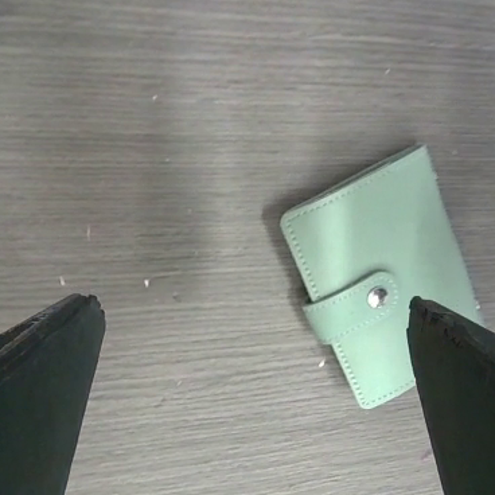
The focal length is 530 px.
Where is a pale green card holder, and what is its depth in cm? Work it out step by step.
Location: (373, 244)
Edges: (349, 179), (414, 378)
Apparent size = √((414 − 349)² + (378 − 179)²) = 209 px
Real size ≈ 10.2 cm
Distance = focal length × real size / apparent size = 530 × 10.2 / 209 = 25.9 cm
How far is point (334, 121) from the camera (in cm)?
24.0
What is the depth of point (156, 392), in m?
0.240
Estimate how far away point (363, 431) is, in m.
0.275
